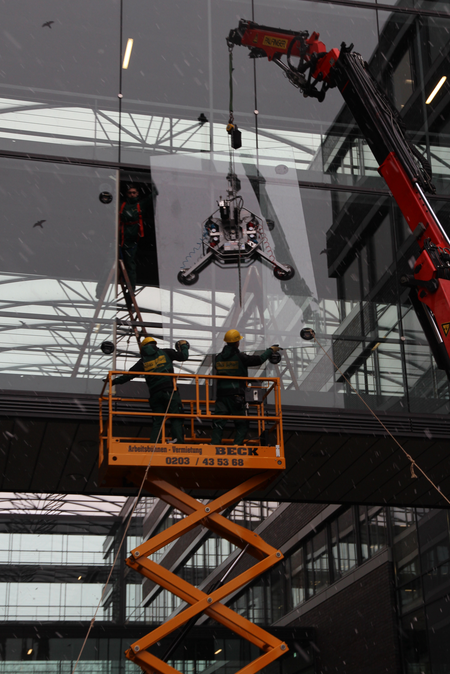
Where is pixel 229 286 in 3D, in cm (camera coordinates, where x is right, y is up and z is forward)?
(9, 106, 1738)

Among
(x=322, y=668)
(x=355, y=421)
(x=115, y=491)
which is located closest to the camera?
(x=355, y=421)

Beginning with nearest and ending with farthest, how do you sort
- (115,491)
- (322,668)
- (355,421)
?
1. (355,421)
2. (115,491)
3. (322,668)

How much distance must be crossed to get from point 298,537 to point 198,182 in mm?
18988

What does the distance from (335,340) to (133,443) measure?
5.52 meters

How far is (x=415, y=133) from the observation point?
1939 cm

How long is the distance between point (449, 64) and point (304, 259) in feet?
22.1

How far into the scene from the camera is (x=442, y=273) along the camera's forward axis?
12.4m

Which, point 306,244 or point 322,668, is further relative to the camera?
point 322,668

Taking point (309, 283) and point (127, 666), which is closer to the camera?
point (309, 283)

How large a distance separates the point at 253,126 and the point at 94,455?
319 inches

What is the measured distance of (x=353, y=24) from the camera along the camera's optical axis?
20.3m

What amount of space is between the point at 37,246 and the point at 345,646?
18.7 meters

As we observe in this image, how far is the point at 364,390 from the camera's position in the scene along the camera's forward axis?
1636 cm

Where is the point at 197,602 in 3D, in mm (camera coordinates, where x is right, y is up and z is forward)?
(-414, -3990, 12634)

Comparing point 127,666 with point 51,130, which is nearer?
point 51,130

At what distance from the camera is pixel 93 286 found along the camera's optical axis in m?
16.3

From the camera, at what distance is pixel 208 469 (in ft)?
43.0

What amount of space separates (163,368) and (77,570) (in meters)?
38.9

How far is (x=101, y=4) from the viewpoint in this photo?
18989mm

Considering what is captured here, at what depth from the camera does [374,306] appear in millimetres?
17346

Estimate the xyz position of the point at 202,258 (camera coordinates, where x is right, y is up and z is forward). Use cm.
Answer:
(-46, 165, 1745)

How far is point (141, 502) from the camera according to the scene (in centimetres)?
4994
